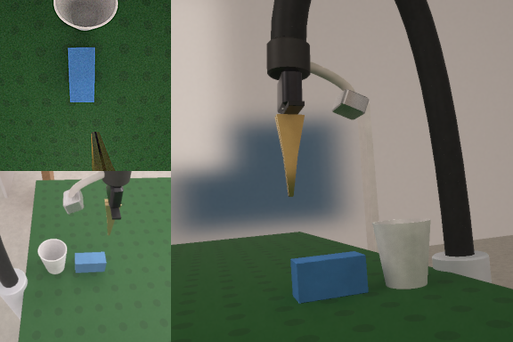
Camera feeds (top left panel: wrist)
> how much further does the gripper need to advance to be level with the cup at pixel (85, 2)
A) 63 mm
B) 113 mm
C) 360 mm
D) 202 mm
B
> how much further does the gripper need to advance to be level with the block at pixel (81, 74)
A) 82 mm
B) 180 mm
A
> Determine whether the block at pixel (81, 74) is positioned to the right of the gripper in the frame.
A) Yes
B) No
B
